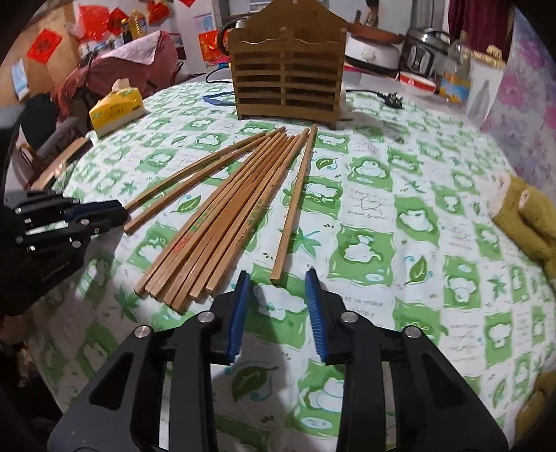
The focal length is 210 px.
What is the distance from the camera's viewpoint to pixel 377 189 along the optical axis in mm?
175

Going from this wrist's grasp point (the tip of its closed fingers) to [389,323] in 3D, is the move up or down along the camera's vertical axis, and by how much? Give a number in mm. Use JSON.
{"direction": "down", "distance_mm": 22}

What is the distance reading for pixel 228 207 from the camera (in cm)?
16.2

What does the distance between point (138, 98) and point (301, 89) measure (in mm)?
333

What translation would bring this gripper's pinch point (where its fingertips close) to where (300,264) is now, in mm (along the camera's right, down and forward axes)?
(13, -10, 4)

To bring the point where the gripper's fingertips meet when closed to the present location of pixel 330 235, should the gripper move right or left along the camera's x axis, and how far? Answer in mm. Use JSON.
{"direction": "right", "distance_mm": 35}

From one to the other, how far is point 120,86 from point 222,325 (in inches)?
19.74

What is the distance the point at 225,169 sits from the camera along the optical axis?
0.657ft

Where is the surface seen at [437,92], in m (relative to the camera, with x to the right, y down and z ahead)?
(0.580, -0.474, 0.504)

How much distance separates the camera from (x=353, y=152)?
0.701 ft

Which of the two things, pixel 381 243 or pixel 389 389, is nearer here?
pixel 389 389

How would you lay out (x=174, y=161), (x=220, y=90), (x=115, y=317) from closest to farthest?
(x=115, y=317) < (x=174, y=161) < (x=220, y=90)

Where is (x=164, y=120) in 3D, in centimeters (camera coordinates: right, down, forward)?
(-19.4, -17.4, 29.8)

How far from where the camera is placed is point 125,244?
0.467 feet

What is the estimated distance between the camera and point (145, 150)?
0.238 meters

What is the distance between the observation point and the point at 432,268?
12.3cm

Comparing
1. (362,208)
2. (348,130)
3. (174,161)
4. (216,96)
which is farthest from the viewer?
(216,96)

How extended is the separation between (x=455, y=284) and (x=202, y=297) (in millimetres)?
178

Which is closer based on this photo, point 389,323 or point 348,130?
point 389,323

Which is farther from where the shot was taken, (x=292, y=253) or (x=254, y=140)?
(x=254, y=140)

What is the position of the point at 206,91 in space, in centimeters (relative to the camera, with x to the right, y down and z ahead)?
(-16.1, -29.5, 39.9)

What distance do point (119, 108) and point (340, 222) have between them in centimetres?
44.8

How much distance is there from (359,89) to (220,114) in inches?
12.51

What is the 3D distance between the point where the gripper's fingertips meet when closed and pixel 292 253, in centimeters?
2.0

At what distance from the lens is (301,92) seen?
0.237 metres

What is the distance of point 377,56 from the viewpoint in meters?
0.536

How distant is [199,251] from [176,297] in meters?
0.036
